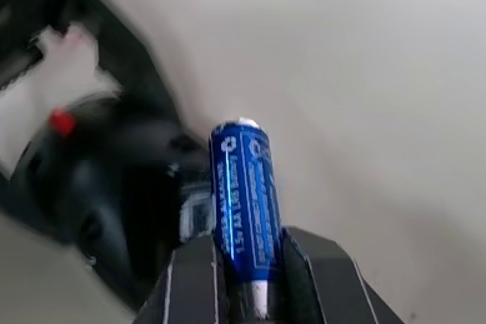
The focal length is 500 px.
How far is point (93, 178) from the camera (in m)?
0.17
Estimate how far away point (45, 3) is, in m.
0.19
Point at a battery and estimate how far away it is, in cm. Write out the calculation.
Location: (246, 233)
Endpoints: (214, 234), (280, 230)
Size in pixels = √((280 - 214)² + (234 - 230)²) = 66 px
Actual size ≈ 1.3 cm
Depth = focal length × actual size / size in pixels = 500 × 1.3 / 66 = 9.8 cm
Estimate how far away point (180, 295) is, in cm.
7.3
